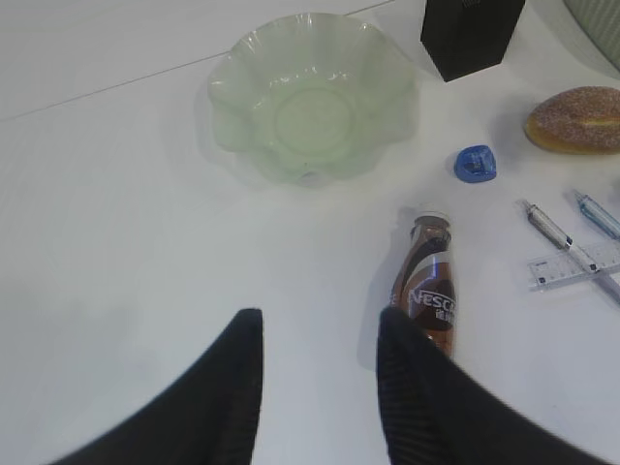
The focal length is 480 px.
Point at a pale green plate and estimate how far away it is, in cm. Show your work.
Pixel: (313, 91)
Endpoints: (212, 102), (414, 89)
Size in pixels = sqrt((414 - 212)^2 + (102 - 89)^2) = 202 px
Real size: about 21.5 cm
Depth = focal length * real size / size in pixels = 480 * 21.5 / 202 = 51.1 cm
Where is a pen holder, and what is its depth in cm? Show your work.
Pixel: (466, 33)
Endpoints: (421, 40), (509, 40)
Size in pixels = 509 - 421 = 88 px
Real size: about 9.7 cm
Depth = focal length * real size / size in pixels = 480 * 9.7 / 88 = 52.9 cm
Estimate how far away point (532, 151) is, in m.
0.514
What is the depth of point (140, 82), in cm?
59.4
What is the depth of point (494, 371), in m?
0.432
